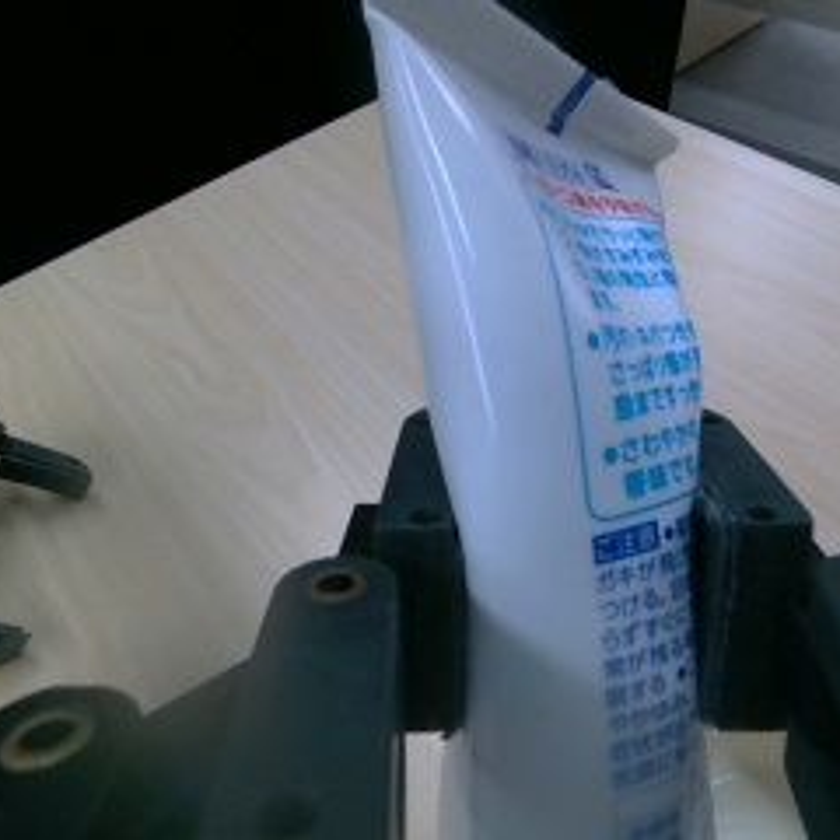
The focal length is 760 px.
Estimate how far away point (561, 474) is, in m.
0.079
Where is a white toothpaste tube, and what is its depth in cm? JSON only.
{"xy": [526, 148], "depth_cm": 8.6}
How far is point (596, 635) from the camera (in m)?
0.080
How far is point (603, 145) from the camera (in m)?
0.100
